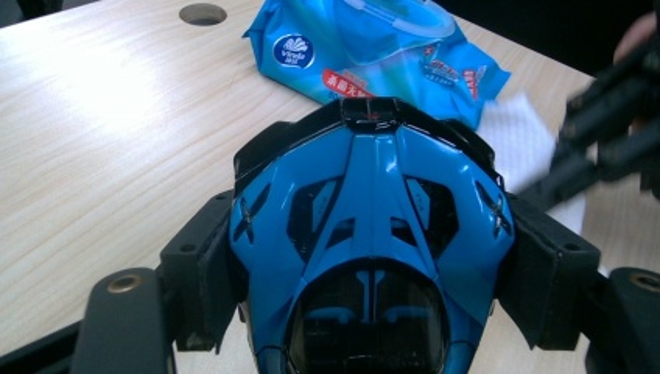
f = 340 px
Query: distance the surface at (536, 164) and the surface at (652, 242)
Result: 10 cm.
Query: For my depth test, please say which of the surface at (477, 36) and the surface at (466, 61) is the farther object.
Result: The surface at (477, 36).
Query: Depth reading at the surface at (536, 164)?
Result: 28 cm.
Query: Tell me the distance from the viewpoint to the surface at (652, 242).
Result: 26 cm.
